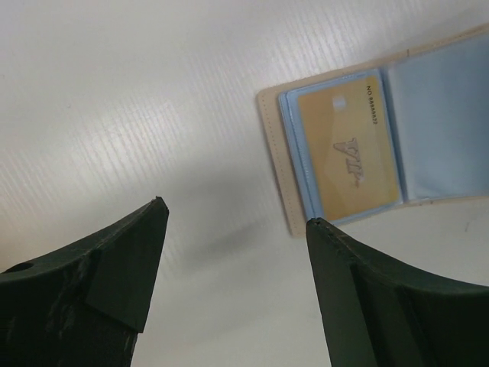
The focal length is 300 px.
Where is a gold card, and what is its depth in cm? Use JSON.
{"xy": [344, 116], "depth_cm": 19.5}
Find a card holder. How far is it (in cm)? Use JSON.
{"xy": [379, 135], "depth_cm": 19.9}
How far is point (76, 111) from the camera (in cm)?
19.1
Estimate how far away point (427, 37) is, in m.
0.195
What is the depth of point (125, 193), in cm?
20.2
